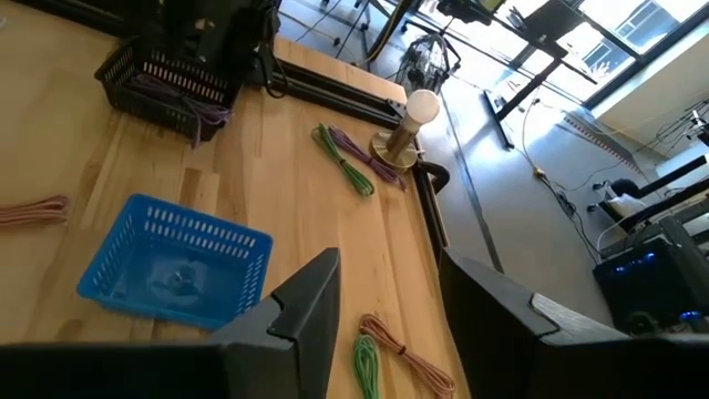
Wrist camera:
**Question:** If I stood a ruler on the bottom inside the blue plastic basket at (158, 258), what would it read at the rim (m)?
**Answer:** 0.05

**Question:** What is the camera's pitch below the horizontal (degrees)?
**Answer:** 44

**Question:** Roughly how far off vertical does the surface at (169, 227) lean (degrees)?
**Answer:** 15

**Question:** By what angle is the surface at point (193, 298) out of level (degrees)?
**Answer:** 2

